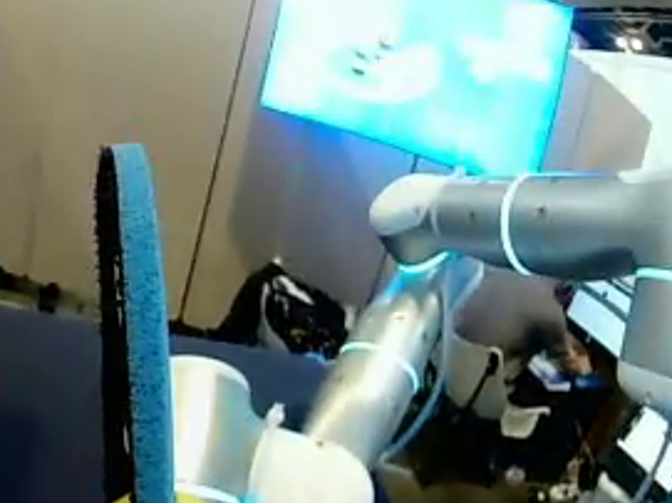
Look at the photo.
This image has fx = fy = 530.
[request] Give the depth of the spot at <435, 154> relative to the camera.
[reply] 67.1 in
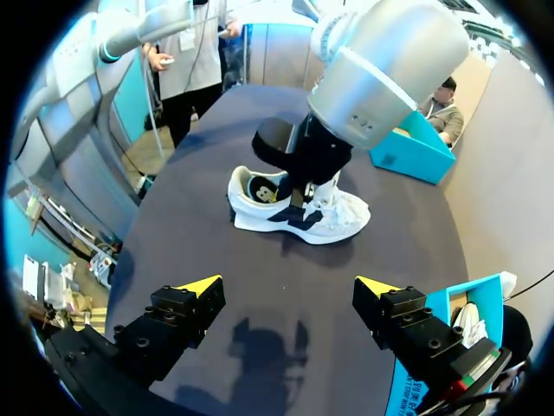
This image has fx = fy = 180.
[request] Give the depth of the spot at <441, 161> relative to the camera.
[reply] 17.3 in
